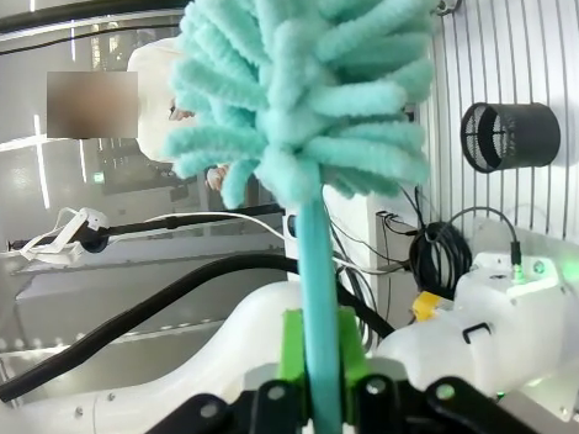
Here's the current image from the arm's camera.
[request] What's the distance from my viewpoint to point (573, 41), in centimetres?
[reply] 40.3 centimetres.
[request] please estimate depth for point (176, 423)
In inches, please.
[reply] 3.9 inches.
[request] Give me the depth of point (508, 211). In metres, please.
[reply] 0.560 metres.
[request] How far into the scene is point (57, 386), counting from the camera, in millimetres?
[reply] 2352 millimetres.
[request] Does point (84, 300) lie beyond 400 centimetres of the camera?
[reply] No.
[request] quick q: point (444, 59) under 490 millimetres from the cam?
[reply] No.
